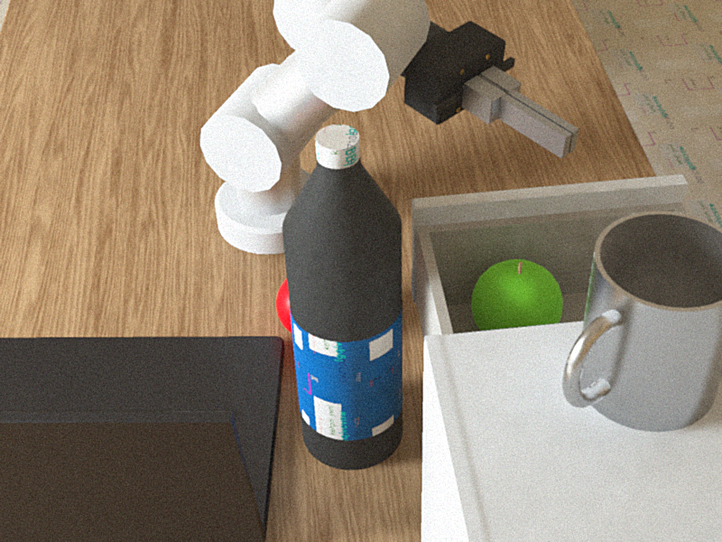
The depth of the mug located at (646, 341) is 23.7 in.
From the lens, the bottle located at (346, 307) is about 31.5 in away.
The point at (644, 220) appears at a camera distance of 25.4 in.
The point at (211, 178) lies at roughly 48.7 in from the camera.
Measured from the camera, the closer of the point at (622, 160) and the point at (40, 396) is the point at (40, 396).
